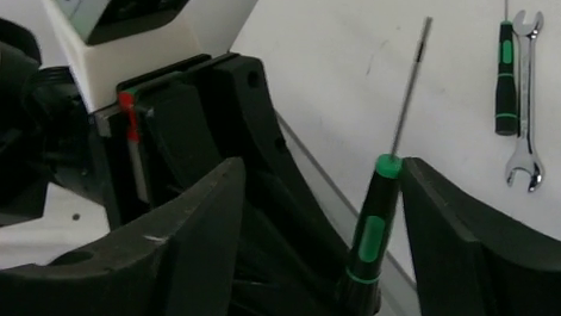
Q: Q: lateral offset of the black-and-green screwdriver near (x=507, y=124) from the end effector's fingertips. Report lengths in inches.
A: Maybe 5.7 inches to the right.
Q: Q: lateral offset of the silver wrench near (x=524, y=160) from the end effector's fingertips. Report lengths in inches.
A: Maybe 6.2 inches to the right.
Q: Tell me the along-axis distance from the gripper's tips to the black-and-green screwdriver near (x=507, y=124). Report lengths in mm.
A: Estimated 146 millimeters.
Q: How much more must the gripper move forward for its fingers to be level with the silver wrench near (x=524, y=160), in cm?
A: 12.1 centimeters ahead.
